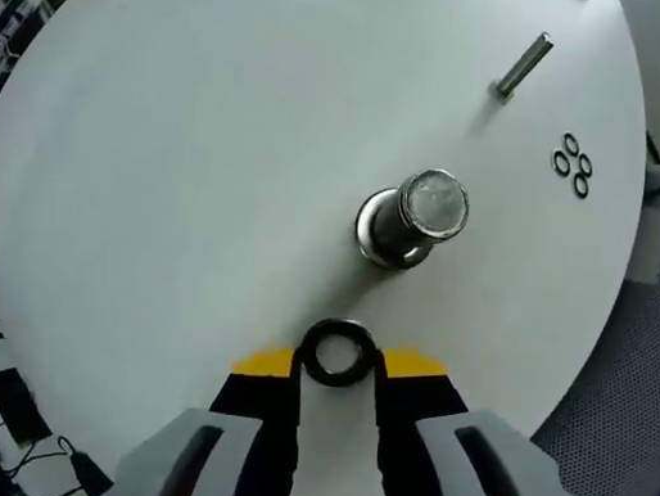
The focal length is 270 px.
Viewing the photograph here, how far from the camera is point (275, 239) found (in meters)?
0.13

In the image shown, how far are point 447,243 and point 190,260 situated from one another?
0.442 feet

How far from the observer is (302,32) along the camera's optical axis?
0.14m

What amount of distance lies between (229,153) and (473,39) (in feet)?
0.62

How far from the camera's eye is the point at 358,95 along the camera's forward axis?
0.14 metres

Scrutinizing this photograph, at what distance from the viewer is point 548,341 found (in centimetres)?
12.4

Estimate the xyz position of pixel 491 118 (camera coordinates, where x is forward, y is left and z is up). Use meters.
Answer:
(0.132, -0.099, 0.077)

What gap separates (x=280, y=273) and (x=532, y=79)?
224 mm

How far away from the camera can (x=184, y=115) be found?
138mm

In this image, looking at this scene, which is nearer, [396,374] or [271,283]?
[396,374]

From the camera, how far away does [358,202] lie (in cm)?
13.2

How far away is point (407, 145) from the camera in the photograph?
132mm

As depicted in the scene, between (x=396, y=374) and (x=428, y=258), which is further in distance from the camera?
(x=428, y=258)

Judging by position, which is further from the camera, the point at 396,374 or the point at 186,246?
the point at 186,246

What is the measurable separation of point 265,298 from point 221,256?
3.1cm

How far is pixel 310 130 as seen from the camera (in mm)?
134

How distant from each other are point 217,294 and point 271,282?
0.100 feet

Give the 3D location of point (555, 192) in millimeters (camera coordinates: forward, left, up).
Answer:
(128, -145, 33)

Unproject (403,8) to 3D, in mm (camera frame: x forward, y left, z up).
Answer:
(138, -55, 177)

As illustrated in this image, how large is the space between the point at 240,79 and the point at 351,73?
6.8 centimetres

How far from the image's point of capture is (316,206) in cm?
13.2
